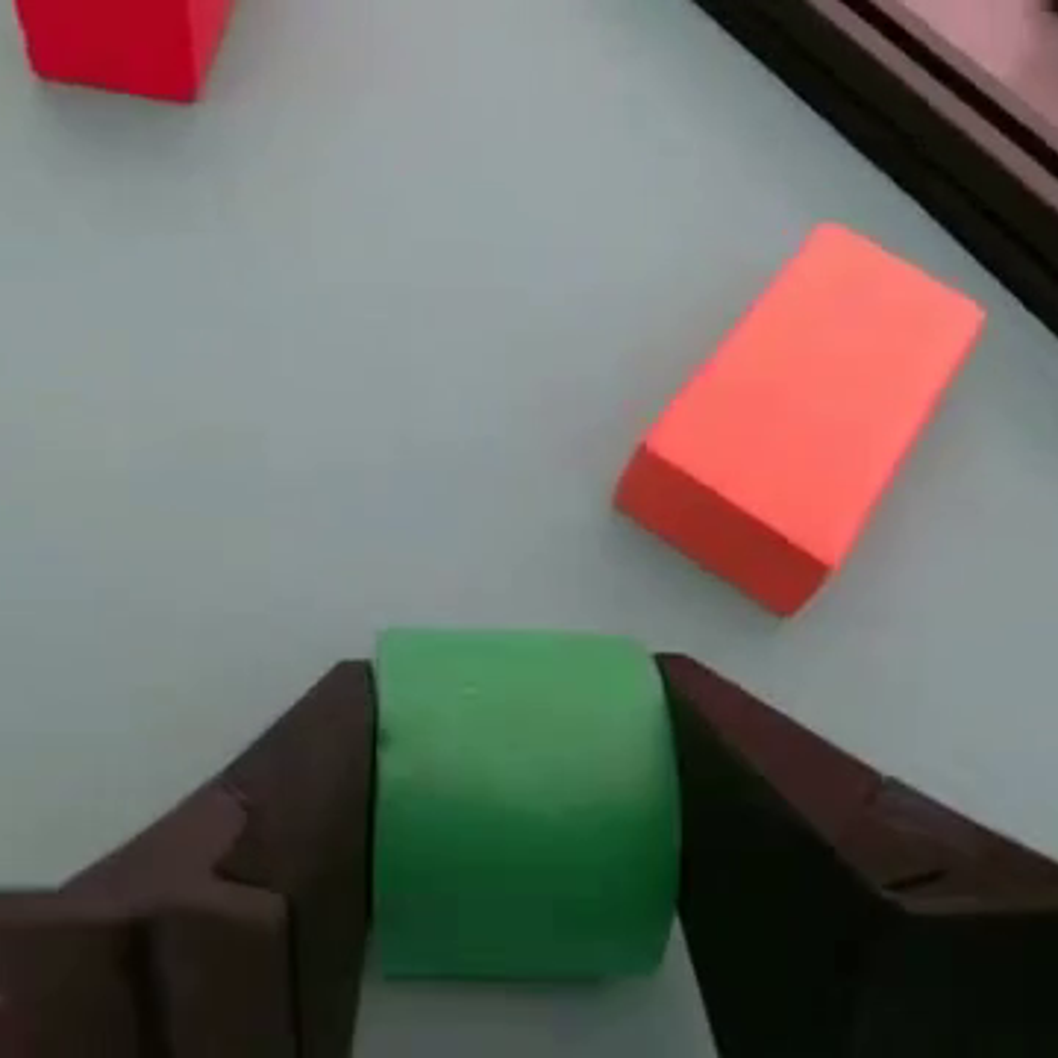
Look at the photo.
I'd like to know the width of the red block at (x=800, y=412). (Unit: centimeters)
Best guess: 2.8 centimeters.

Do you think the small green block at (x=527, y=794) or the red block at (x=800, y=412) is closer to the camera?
The small green block sits closer.

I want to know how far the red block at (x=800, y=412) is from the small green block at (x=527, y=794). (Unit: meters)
~0.071 meters

